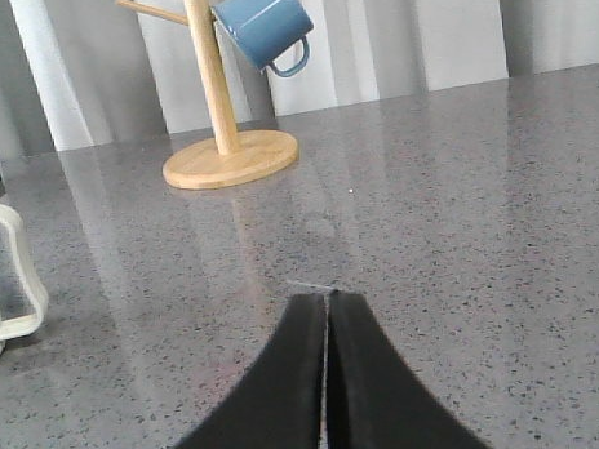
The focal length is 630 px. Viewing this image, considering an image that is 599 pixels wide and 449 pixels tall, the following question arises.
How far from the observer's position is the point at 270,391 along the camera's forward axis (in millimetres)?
81

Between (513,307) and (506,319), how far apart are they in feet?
0.038

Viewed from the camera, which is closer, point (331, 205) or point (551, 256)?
point (551, 256)

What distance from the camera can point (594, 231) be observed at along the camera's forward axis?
1.258ft

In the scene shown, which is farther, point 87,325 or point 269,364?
point 87,325

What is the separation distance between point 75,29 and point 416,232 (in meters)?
0.526

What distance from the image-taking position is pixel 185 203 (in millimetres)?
547

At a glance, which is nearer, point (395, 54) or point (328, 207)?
point (328, 207)

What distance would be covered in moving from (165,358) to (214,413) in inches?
10.72

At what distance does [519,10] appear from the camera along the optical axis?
0.714 m

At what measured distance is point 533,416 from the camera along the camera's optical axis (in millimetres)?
256

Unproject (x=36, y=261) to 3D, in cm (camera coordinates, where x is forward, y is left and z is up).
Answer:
(48.7, 19.5, -2.7)

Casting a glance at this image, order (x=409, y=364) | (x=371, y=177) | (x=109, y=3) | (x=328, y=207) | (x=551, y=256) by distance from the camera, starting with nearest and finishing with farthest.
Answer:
1. (x=409, y=364)
2. (x=551, y=256)
3. (x=328, y=207)
4. (x=371, y=177)
5. (x=109, y=3)

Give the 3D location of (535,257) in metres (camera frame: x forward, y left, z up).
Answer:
(0.367, -0.137, -0.019)

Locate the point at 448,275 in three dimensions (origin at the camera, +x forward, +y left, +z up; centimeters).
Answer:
(36.4, -8.5, -2.9)

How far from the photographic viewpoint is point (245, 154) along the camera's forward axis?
23.96 inches

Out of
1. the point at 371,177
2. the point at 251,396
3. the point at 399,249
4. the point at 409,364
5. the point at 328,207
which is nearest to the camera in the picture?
the point at 251,396

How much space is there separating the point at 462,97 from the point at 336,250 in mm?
364

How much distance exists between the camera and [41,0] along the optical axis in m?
0.717

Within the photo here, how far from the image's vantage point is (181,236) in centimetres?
48.3

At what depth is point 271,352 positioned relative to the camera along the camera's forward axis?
91 millimetres

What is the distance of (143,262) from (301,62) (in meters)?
0.263

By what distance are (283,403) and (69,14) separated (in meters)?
0.760
